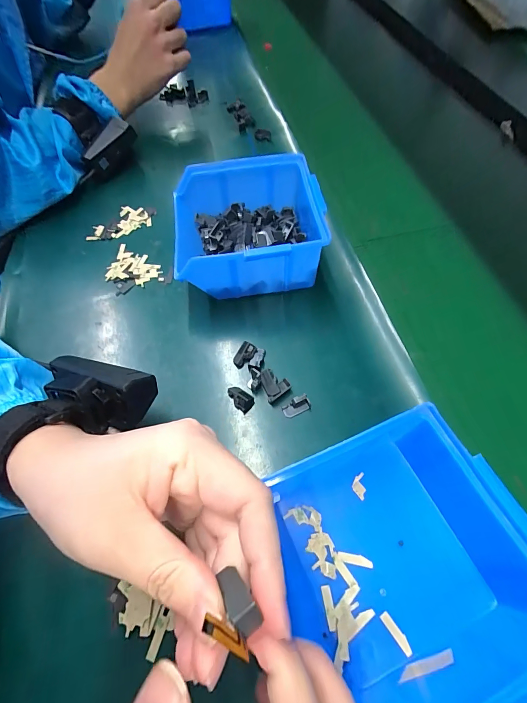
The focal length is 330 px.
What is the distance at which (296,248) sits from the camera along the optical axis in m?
0.261

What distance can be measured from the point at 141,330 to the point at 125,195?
0.222m

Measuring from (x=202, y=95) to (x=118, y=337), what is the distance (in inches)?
17.64

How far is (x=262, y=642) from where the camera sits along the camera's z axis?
11.6 centimetres

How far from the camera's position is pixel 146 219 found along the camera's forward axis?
374mm

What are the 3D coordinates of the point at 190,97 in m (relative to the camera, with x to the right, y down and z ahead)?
(-0.117, -0.402, 0.511)

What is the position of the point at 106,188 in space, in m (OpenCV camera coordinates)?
(-0.200, -0.206, 0.405)

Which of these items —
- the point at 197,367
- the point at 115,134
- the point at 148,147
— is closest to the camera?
the point at 197,367

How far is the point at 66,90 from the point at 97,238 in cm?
19.9

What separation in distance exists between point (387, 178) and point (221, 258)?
907 mm

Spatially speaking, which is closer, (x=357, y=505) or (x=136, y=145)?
(x=357, y=505)

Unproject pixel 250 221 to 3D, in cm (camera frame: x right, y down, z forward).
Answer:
(-1.5, -13.7, 34.3)

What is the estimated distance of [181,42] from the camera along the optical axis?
427 millimetres

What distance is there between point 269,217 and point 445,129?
1.018 meters

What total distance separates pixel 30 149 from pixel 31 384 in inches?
11.63

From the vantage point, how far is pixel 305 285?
31.4cm

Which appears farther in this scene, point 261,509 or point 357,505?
point 357,505

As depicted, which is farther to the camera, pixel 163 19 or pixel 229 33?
pixel 229 33

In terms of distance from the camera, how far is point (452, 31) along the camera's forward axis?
0.823 metres

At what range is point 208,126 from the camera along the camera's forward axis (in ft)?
1.611

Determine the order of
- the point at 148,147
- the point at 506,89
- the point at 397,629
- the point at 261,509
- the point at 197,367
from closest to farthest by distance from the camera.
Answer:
1. the point at 261,509
2. the point at 397,629
3. the point at 197,367
4. the point at 148,147
5. the point at 506,89

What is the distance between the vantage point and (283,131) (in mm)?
460

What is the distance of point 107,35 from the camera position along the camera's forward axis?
0.644 m
